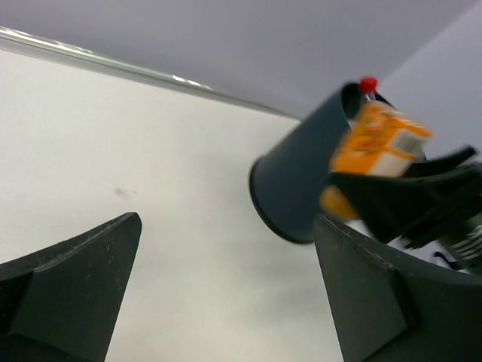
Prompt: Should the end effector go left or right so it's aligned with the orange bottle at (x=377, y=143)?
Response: right

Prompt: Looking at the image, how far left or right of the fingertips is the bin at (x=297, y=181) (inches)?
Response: 4.4 in right

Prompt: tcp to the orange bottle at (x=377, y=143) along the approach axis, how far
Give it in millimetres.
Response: about 121 mm

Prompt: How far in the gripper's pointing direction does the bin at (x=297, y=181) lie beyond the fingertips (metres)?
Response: about 0.258 m

